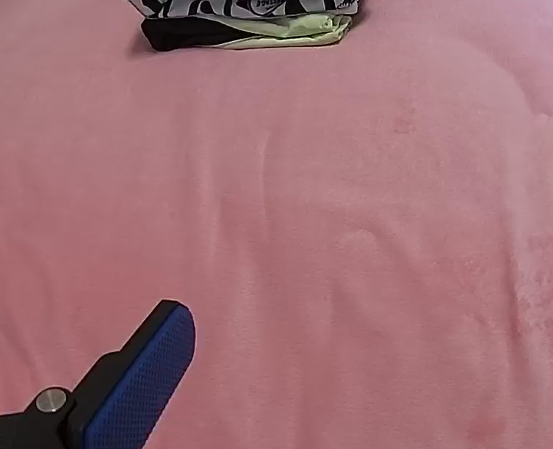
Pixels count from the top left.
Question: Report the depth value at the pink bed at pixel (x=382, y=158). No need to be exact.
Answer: 39 cm

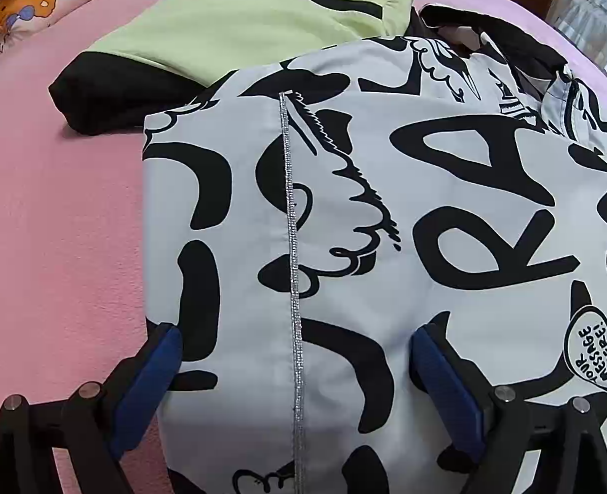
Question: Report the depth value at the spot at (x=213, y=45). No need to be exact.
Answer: 17 cm

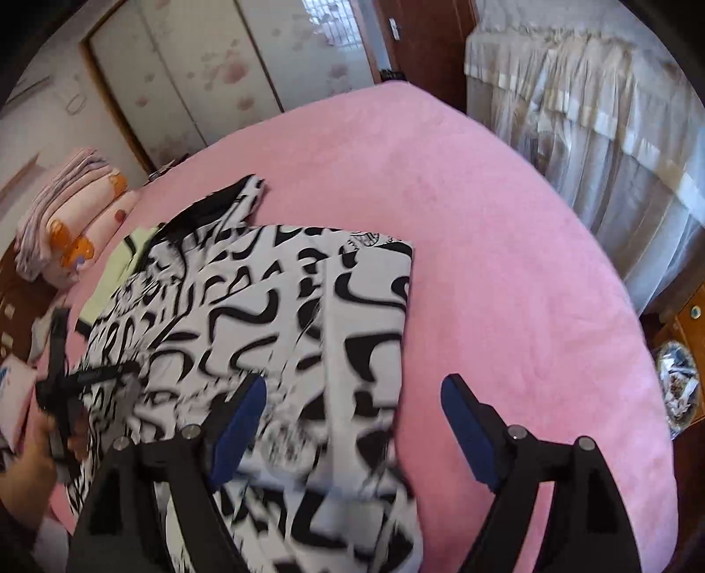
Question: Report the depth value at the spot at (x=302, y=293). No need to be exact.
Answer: 28 cm

